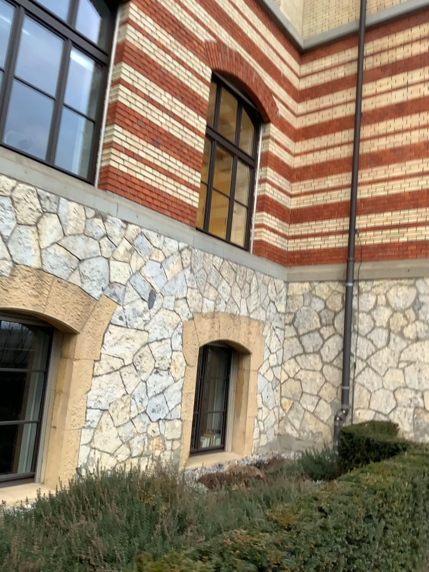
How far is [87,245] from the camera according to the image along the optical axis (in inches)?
194

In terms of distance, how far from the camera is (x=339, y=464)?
15.7 ft

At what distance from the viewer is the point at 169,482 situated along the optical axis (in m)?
3.45

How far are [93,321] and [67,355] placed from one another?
444 millimetres

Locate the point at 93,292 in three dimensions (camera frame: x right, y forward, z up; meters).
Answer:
(-1.26, 4.97, -0.14)

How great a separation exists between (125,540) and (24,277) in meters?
2.54

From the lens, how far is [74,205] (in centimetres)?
479

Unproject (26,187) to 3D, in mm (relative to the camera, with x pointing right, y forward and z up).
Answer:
(-1711, 4332, 844)

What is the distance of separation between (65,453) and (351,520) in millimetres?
3312

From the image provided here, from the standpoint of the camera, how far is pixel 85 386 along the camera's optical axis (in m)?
4.86

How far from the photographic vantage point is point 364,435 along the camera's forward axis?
475 cm

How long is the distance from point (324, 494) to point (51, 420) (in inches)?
129

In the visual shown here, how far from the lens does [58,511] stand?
306cm

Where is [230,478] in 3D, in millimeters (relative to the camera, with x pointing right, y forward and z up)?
(155, 4445, -1864)

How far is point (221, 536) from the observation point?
1.85 metres

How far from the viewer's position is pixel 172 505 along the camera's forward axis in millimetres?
3152
